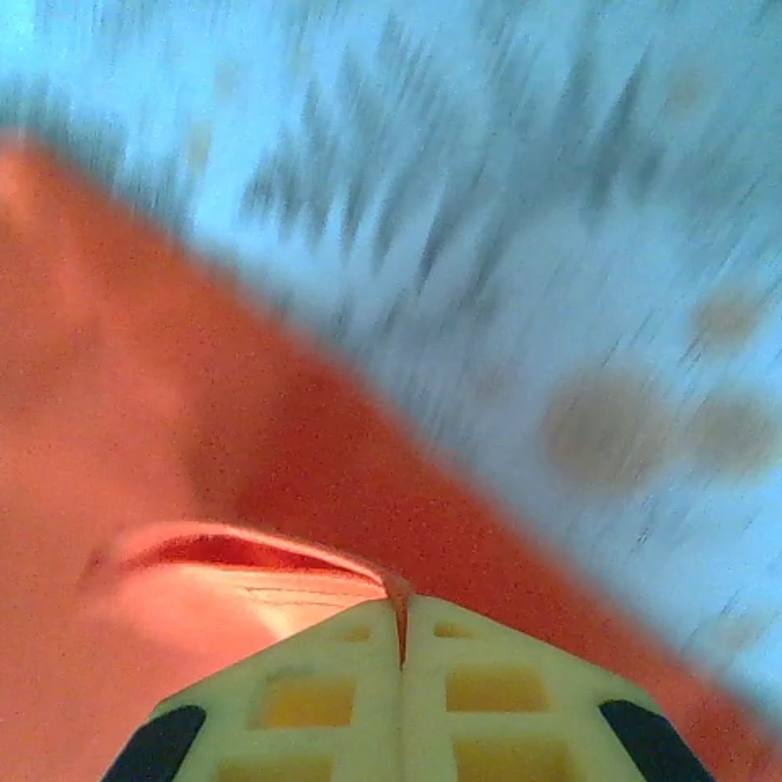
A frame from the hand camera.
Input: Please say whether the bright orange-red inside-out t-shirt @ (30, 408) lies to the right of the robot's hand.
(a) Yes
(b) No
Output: b
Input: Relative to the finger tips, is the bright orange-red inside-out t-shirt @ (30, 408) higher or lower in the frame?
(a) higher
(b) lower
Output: a
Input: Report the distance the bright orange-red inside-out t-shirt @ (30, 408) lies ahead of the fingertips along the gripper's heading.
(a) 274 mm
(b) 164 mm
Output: b
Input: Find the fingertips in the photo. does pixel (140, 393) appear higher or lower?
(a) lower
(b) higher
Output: b
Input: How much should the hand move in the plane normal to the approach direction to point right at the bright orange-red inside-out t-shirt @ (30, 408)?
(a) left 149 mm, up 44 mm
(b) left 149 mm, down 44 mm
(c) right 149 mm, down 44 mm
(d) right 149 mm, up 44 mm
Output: b
